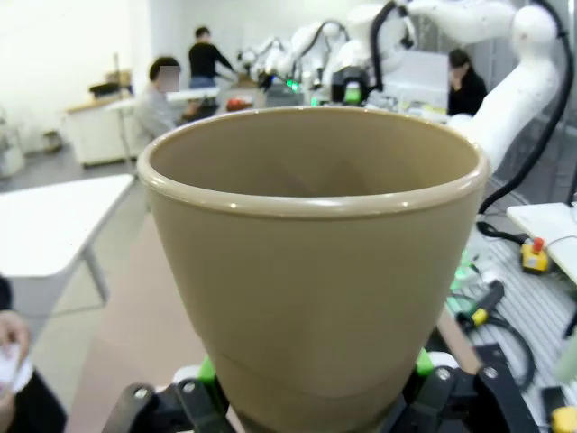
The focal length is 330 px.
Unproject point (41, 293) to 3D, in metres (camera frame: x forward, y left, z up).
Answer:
(1.671, 1.594, -0.464)

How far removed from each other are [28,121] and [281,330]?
223.00 inches

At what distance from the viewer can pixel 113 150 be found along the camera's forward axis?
337.7cm

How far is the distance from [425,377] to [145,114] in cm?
224.9

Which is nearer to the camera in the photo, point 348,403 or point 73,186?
point 348,403

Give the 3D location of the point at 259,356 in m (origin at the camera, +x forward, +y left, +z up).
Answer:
(0.070, 0.007, -0.030)

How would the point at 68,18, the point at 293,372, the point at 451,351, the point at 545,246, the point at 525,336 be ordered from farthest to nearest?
the point at 68,18, the point at 545,246, the point at 525,336, the point at 451,351, the point at 293,372

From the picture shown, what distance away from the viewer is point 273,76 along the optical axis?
6.611ft

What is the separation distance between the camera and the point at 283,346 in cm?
6.5

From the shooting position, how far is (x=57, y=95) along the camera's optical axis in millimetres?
3676

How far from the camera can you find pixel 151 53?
3.011 metres

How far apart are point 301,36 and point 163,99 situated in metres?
1.023

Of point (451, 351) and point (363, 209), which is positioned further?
point (451, 351)

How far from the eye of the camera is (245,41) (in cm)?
423.8

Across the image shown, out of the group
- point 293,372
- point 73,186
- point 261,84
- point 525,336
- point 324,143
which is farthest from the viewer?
point 261,84

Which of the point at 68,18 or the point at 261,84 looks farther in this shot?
the point at 68,18

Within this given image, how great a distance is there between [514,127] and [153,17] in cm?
370.1

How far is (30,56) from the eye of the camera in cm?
325.5

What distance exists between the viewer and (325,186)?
0.124m

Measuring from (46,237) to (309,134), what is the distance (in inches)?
36.04

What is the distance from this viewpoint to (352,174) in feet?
0.394

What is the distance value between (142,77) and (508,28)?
11.568ft

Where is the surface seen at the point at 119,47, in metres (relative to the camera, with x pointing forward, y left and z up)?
(3.513, 2.227, 2.304)
